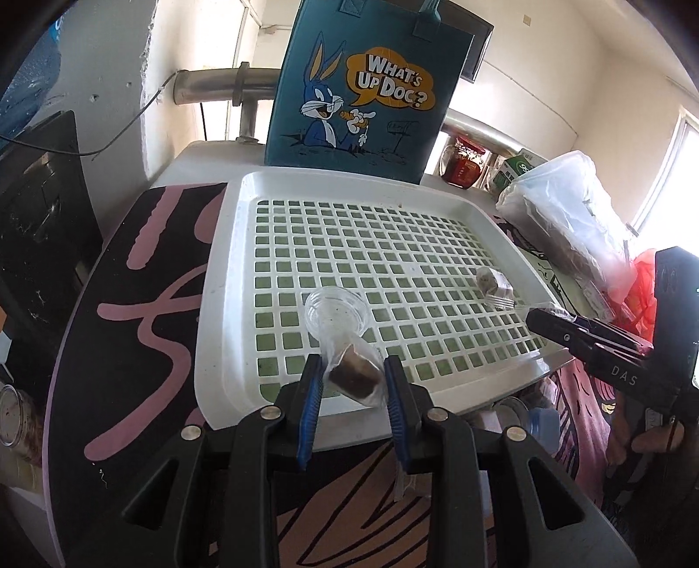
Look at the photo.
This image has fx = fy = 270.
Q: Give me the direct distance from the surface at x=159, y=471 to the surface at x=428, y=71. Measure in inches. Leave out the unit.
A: 18.7
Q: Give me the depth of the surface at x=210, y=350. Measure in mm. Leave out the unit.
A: 111
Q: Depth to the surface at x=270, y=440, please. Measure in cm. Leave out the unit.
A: 7.0
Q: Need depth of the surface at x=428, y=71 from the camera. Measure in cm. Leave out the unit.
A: 28.4
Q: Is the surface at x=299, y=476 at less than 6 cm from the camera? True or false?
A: False
